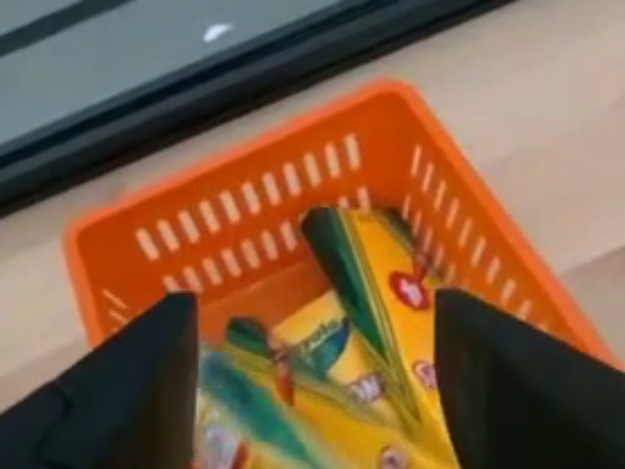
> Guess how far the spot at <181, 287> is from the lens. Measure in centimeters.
The depth is 24.1 centimeters.
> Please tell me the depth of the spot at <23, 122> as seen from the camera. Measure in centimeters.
145.5 centimeters or so.
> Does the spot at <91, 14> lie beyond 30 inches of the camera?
yes
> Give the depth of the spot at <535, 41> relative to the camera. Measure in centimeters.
The depth is 29.1 centimeters.
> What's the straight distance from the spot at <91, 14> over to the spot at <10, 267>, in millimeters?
Around 1465 millimeters.
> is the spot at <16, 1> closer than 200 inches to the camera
yes
